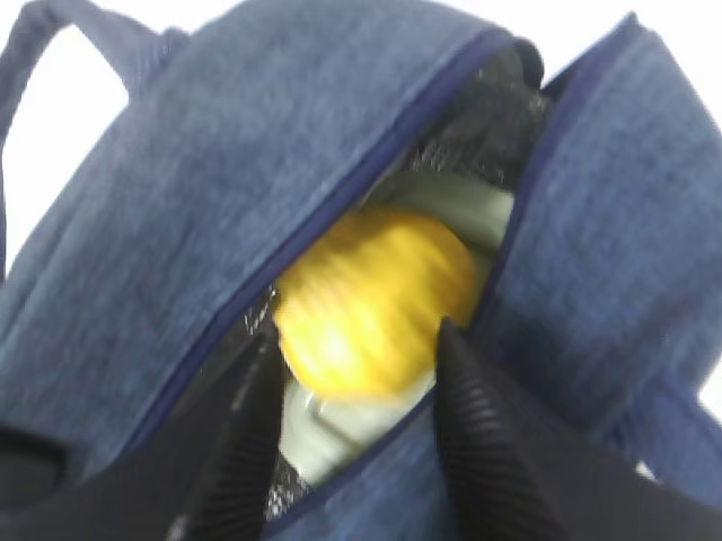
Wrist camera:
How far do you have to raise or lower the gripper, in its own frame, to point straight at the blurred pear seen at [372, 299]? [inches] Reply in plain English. Moving 0.6 inches up aligns it.
